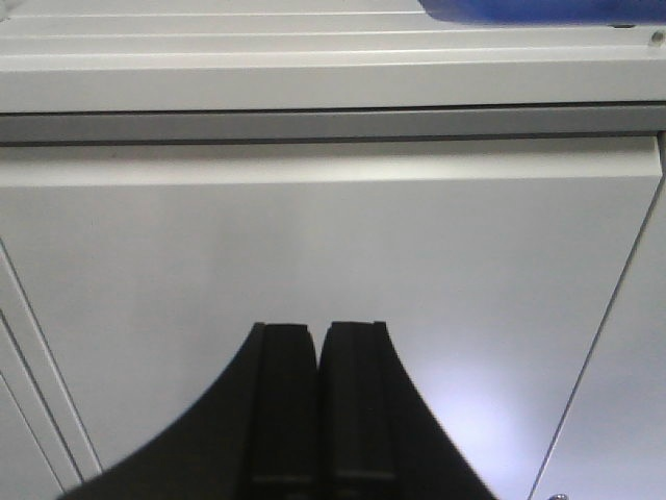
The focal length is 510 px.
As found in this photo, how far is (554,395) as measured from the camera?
447mm

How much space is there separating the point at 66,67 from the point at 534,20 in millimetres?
270

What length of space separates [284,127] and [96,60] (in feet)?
0.36

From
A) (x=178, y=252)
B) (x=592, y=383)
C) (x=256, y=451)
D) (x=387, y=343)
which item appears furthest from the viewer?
(x=592, y=383)

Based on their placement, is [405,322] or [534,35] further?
[405,322]

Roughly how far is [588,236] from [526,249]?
4.1 centimetres

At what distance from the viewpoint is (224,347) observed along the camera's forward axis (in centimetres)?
41.2

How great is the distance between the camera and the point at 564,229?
0.35 metres

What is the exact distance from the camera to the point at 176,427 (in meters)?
0.07

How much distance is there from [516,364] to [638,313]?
0.322 ft

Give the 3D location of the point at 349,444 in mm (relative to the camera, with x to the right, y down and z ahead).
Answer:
(4, 31, 75)

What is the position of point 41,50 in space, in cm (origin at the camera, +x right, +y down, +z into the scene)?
(-16.3, -10.3, 30.2)

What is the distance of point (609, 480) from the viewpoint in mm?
526

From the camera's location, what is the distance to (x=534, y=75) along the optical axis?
28.4 cm

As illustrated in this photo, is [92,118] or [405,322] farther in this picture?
[405,322]

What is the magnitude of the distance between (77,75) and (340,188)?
0.16 m

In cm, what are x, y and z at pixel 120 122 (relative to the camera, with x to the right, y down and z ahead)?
(-11.8, -6.1, 30.2)

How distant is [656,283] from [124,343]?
0.40 m

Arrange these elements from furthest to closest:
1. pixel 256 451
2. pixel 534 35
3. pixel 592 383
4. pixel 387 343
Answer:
pixel 592 383
pixel 534 35
pixel 387 343
pixel 256 451

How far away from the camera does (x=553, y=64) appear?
0.920 ft

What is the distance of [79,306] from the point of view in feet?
1.27

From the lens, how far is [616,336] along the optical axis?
0.41 m

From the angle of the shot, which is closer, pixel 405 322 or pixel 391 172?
pixel 391 172
